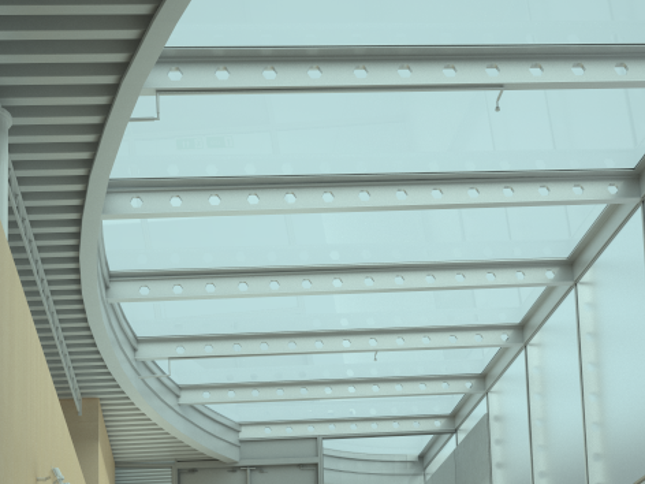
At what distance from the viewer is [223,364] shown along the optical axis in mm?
13815

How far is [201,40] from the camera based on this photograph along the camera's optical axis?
815 centimetres

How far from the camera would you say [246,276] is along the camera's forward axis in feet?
37.6

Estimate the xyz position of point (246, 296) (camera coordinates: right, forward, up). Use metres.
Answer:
(-0.71, 11.38, -0.50)

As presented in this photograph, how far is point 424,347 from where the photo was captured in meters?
13.2

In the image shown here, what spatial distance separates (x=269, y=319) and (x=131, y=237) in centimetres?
242

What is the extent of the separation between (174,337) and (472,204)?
4125 mm

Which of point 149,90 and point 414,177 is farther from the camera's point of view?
point 414,177

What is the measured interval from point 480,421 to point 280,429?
112 inches

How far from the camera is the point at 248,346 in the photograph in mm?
12968

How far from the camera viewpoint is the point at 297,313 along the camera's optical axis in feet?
41.2

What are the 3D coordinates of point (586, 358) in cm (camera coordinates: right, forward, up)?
(252, 1130, -106)

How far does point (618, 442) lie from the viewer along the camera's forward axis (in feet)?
33.7

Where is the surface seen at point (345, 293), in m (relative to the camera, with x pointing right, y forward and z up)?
(0.21, 11.54, -0.48)

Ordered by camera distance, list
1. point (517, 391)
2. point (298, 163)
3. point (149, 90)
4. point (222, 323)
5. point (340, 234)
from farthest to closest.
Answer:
point (517, 391), point (222, 323), point (340, 234), point (298, 163), point (149, 90)

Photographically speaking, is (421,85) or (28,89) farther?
(421,85)

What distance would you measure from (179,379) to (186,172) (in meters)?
5.00

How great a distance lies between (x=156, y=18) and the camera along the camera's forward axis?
697cm

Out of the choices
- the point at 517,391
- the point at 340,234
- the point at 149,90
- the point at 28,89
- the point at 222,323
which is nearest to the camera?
the point at 28,89

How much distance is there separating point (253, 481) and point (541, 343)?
16.3ft

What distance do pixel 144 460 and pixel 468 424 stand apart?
174 inches

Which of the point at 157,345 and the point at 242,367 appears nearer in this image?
the point at 157,345

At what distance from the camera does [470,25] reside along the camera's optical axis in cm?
829
